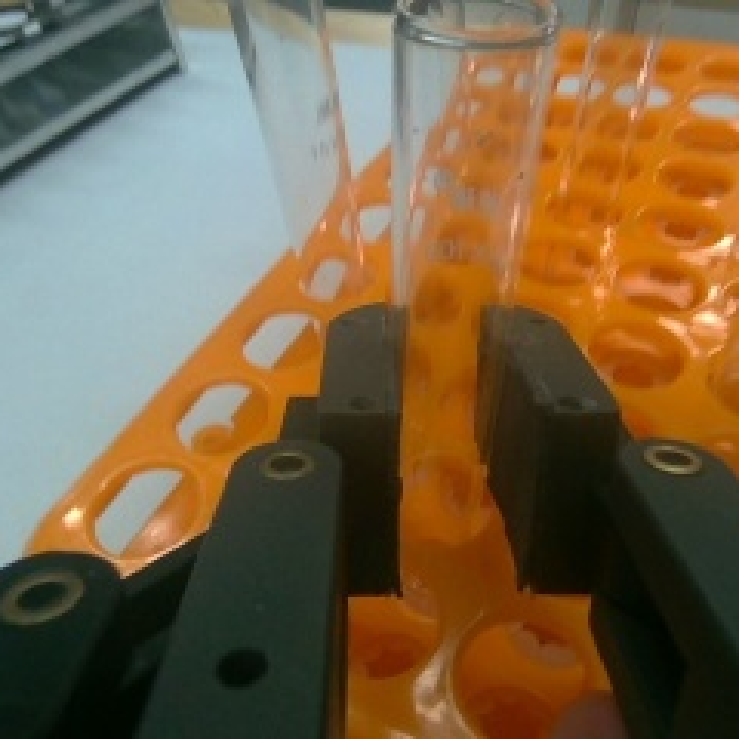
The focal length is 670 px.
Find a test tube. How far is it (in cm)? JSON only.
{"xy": [303, 87], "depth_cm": 10.4}
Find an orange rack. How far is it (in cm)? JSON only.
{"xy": [475, 660], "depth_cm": 8.2}
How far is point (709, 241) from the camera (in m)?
0.155
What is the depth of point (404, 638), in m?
0.086
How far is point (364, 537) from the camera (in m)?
0.080
